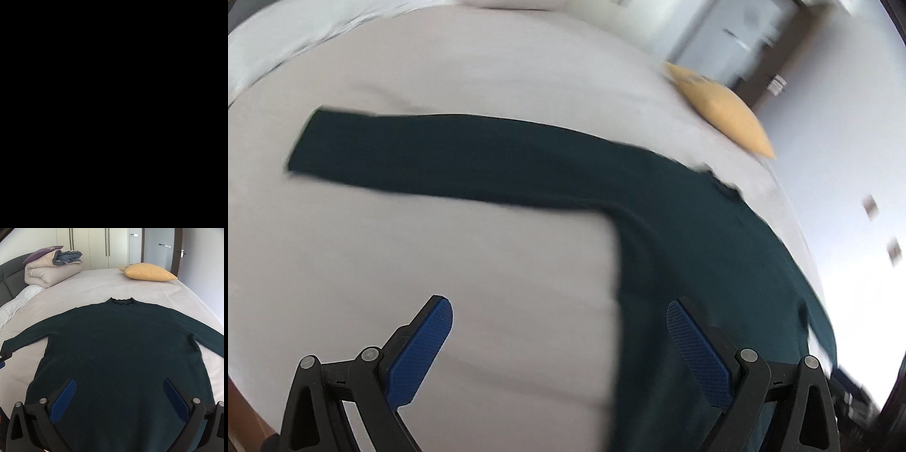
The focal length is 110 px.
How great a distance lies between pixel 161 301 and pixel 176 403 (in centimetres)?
46.4

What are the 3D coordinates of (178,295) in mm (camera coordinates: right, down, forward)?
(365, -257, 474)

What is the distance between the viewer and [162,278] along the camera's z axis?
0.634 m

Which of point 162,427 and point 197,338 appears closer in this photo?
point 162,427

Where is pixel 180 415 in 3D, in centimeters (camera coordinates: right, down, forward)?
(5.5, 6.1, 5.6)

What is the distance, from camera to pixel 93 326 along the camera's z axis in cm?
30.3

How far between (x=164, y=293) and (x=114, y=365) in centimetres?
50.0

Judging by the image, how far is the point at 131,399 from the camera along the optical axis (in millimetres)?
163

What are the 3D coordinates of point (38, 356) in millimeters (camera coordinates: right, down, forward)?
(-226, 46, 265)

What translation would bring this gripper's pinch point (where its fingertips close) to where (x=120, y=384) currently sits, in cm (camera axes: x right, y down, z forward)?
(0.4, 3.8, 6.0)

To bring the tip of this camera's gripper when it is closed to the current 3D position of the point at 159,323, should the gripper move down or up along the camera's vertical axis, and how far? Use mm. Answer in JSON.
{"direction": "up", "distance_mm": 95}

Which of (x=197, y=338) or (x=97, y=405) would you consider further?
(x=197, y=338)

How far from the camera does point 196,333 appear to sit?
0.848ft

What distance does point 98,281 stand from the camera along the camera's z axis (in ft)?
2.274

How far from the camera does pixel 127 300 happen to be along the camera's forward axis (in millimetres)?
408

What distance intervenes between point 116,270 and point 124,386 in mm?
1171

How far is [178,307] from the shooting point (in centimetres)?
38.3

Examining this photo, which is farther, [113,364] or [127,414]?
[113,364]

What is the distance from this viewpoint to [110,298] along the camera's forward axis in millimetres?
434

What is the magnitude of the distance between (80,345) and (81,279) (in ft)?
2.807

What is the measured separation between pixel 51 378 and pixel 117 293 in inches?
18.25

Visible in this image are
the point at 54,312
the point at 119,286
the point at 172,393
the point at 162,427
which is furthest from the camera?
the point at 119,286

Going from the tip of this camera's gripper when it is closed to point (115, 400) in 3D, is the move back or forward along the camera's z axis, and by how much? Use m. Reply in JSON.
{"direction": "forward", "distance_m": 0.038}

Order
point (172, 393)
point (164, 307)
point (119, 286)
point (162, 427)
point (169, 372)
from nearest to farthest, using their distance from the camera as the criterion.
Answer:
1. point (172, 393)
2. point (162, 427)
3. point (169, 372)
4. point (164, 307)
5. point (119, 286)

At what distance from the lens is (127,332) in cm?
27.9

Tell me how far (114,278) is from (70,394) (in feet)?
2.708

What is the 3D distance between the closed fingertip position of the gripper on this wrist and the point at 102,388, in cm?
7.8
